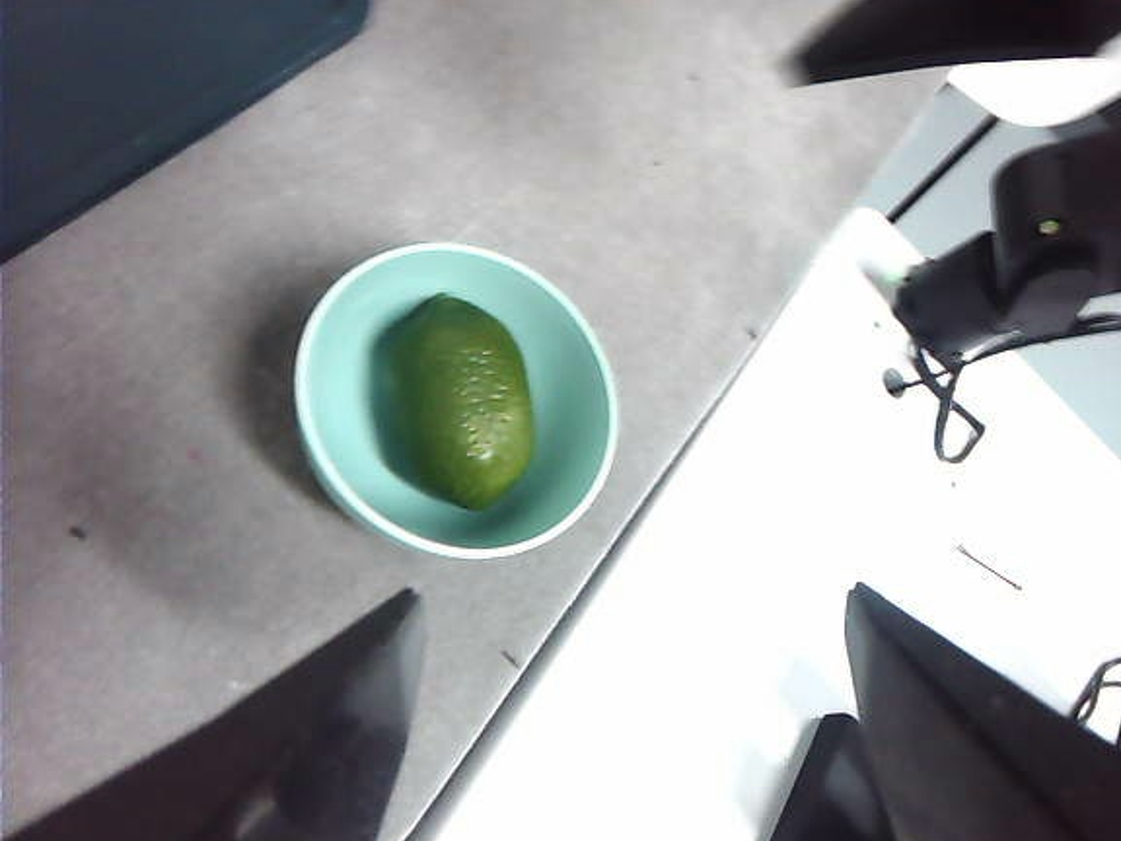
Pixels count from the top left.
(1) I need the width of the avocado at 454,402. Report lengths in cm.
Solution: 4.8 centimetres.
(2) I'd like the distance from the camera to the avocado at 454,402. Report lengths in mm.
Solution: 326 millimetres.
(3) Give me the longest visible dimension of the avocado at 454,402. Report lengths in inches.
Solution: 3.2 inches.
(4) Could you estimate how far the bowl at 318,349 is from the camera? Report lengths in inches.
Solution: 12.4 inches.
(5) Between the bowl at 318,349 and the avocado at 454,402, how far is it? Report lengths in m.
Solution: 0.051 metres.
